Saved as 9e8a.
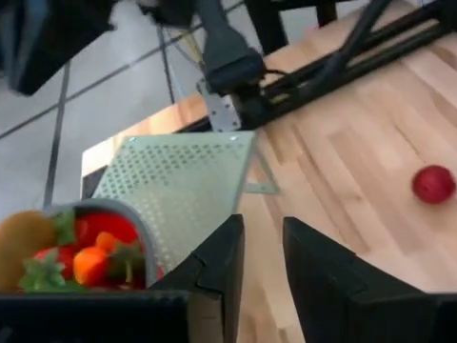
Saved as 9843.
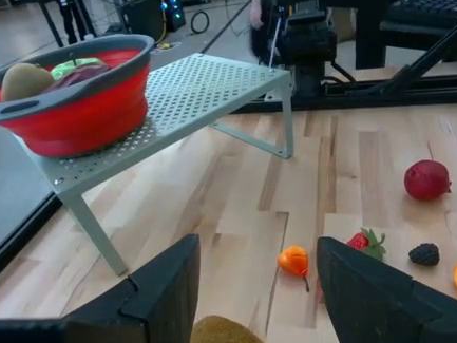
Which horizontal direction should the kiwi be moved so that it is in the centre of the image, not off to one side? Right.
